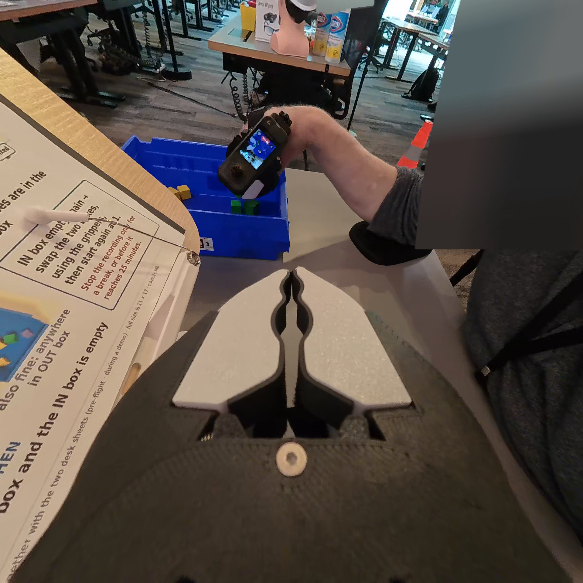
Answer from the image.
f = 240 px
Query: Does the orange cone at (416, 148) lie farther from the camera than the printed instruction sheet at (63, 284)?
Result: yes
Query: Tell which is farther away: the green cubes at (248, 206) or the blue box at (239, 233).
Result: My answer is the green cubes.
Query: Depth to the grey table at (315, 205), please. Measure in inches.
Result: It's roughly 23.0 in from the lens.
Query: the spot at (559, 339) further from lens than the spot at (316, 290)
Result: yes
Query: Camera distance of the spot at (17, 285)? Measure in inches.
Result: The depth is 4.8 in.
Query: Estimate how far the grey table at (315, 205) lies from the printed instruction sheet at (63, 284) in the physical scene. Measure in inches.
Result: About 20.6 in apart.
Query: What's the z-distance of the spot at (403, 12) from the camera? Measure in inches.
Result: Around 184.0 in.
